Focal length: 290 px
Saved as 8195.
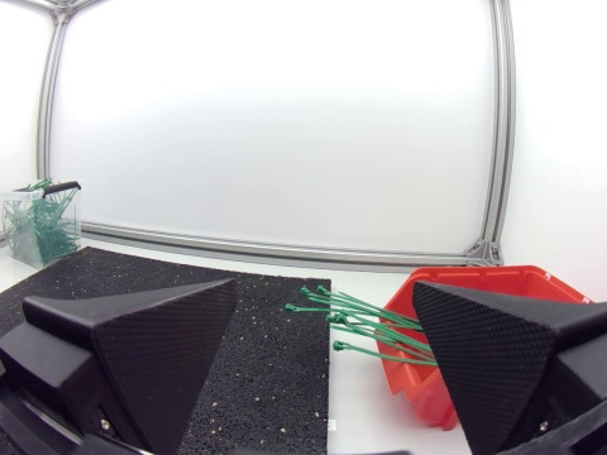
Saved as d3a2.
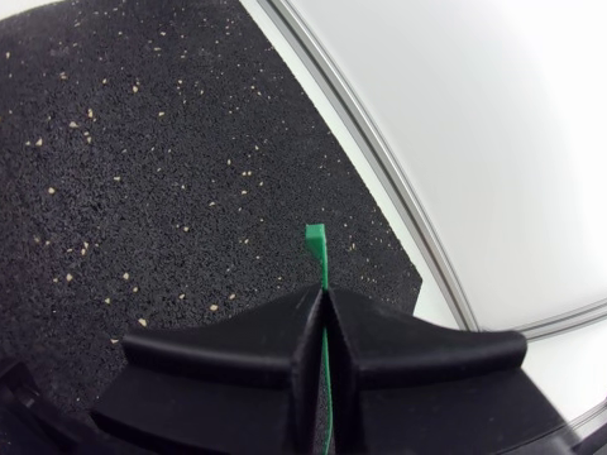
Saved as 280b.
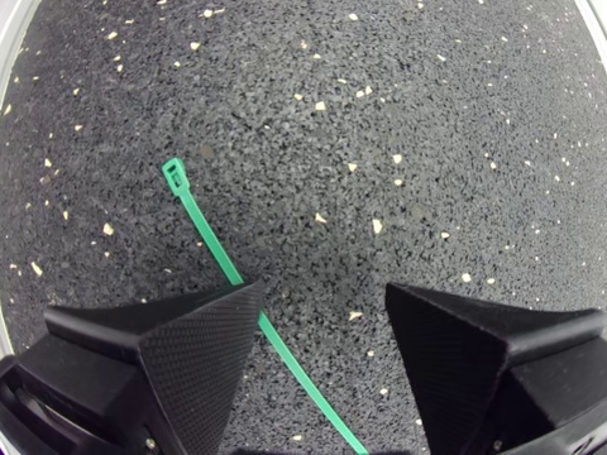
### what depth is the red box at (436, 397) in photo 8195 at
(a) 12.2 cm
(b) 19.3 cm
b

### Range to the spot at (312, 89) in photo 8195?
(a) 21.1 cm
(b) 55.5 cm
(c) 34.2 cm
b

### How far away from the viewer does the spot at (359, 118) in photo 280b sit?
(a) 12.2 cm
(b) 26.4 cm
a

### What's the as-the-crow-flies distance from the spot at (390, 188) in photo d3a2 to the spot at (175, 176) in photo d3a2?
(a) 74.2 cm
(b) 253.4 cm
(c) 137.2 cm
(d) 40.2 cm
d

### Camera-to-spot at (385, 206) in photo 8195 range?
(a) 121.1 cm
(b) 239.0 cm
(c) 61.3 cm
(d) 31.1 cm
c

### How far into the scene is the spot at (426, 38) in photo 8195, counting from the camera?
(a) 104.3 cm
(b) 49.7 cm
b

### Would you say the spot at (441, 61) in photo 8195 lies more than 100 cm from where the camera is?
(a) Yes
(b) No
b

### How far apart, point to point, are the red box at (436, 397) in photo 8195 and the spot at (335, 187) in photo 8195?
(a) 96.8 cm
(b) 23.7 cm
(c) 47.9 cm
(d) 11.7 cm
c

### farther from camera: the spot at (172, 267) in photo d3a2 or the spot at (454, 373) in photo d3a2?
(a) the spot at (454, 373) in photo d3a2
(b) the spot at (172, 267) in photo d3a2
b

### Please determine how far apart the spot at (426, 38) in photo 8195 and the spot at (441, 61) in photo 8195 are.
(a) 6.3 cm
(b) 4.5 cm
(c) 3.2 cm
a

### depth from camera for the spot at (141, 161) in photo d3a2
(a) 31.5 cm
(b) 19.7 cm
b

